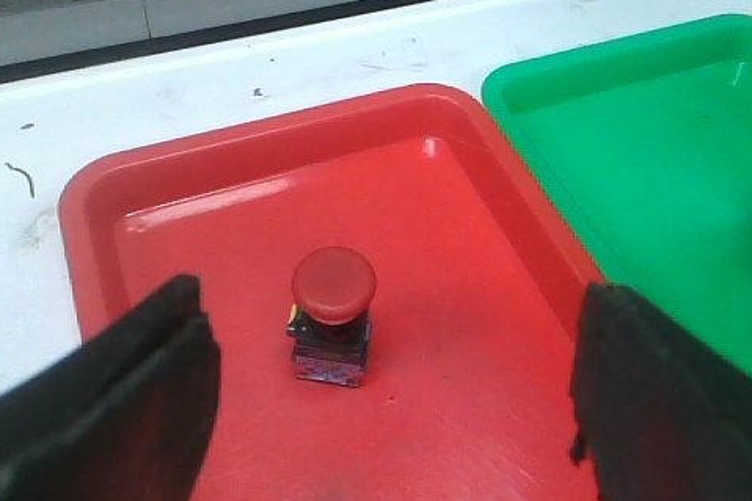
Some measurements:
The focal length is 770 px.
In reality, the red cap is 3.7 cm wide.
The red cap lies at roughly 34.9 cm from the camera.
